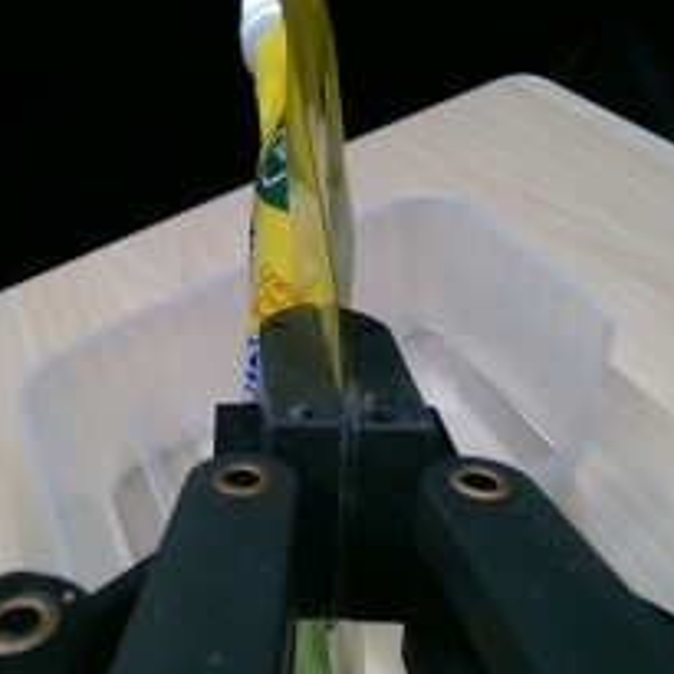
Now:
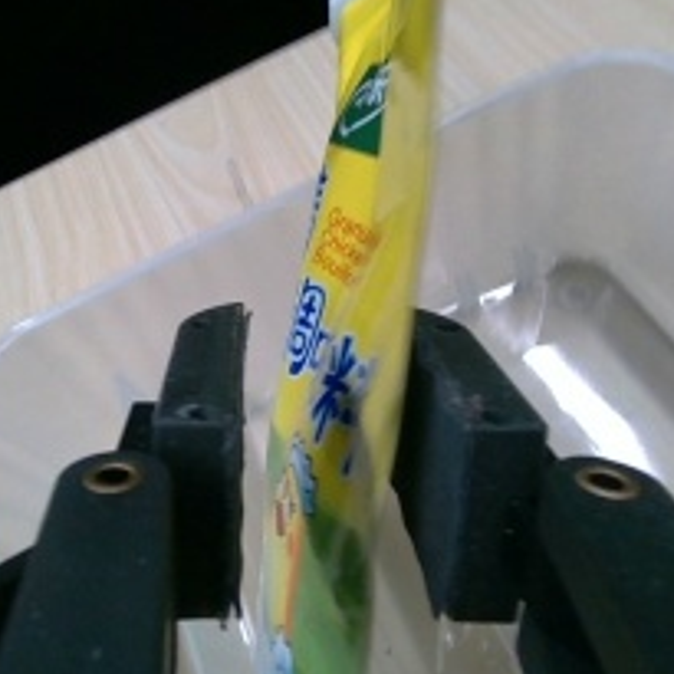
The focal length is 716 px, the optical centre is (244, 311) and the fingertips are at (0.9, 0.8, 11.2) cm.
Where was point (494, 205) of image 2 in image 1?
[363, 288]
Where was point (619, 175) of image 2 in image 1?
[437, 269]
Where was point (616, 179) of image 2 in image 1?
[435, 271]
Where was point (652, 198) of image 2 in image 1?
[456, 281]
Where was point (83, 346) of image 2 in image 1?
[95, 375]
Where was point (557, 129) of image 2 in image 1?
[396, 240]
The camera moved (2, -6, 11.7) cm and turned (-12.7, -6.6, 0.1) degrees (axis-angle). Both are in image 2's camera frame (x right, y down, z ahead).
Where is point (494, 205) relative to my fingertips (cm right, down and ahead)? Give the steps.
In image 1: (363, 288)
Lens distortion: small
Without the rotation = (363, 288) rotated by (12.7, 6.6, -0.1) degrees = (455, 122)
Parallax in y = 122 − 205 = -83 px
Pixels from centre = 122 − 311 = -189 px
Depth = (focal length × move down − pixels from centre × move ahead) ÷ parallax = (716 × (-6) − (-189) × 11.7) ÷ (-83) = (-4296 − (-2211.3)) ÷ (-83) = -2084.7 ÷ (-83) = 25.1 cm
Right of the camera = (x − centre x) × depth ÷ focal length = (494 − 244) × 25.1 ÷ 716 = 8.8 cm
Down from the camera = (y − centre y) × depth ÷ focal length = (205 − 311) × 25.1 ÷ 716 = -3.7 cm
Offset = (right, down, depth) − fingertips = (8.8, -3.7, 25.1) − (0.9, 0.8, 11.2) = (7.9, -4.5, 13.9) cm
Is that point where the fingertips would close? no
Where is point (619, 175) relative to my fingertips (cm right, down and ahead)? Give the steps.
In image 1: (437, 269)
Lens distortion: small
Without the rotation = (437, 269) rotated by (12.7, 6.6, -0.1) degrees = (539, 99)
Parallax in x = 539 − 619 = -80 px
Pixels from centre = 539 − 244 = 295 px
Depth = (focal length × move right − pixels from centre × move ahead) ÷ parallax = (716 × 2 − 295 × 11.7) ÷ (-80) = (1432 − 3451.5) ÷ (-80) = -2019.5 ÷ (-80) = 25.2 cm
Right of the camera = (x − centre x) × depth ÷ focal length = (619 − 244) × 25.2 ÷ 716 = 13.2 cm
Down from the camera = (y − centre y) × depth ÷ focal length = (175 − 311) × 25.2 ÷ 716 = -4.8 cm
Offset = (right, down, depth) − fingertips = (13.2, -4.8, 25.2) − (0.9, 0.8, 11.2) = (12.3, -5.6, 14.0) cm
Is that point where the fingertips would close? no
